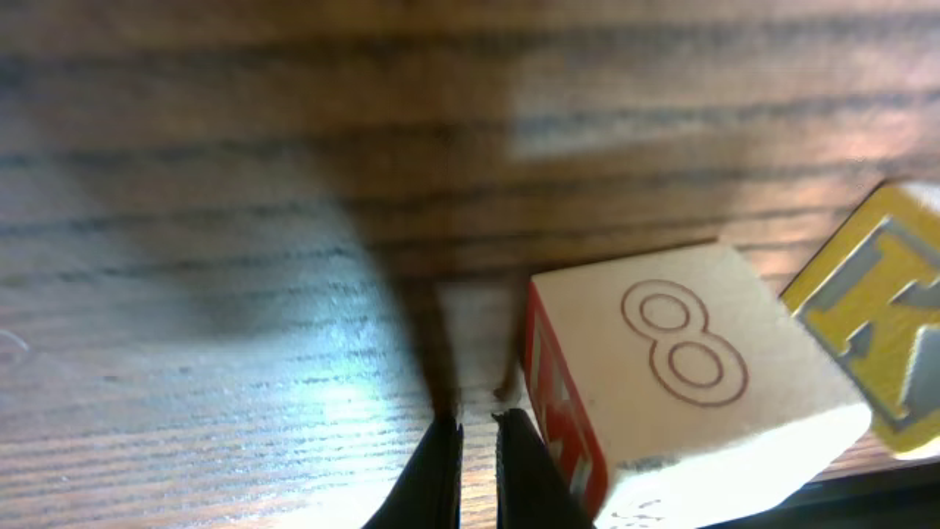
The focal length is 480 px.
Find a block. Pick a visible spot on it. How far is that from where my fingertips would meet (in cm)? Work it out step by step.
Where the fingertips would meet: pixel (466, 434), depth ~ 9.5 cm
Block: pixel (699, 409), depth ~ 5.4 cm
Forward = object depth - fingertip depth = 5.4 - 9.5 = -4.1 cm
Right of the fingertips ~ 2.7 cm
Down from the fingertips ~ -1.7 cm
Distance = sqrt(forward**2 + right**2 + down**2) = sqrt((-4.1)**2 + 2.7**2 + (-1.7)**2) = 5.2 cm
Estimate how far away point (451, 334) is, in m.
0.076
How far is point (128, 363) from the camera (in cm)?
6.7
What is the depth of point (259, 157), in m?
0.049
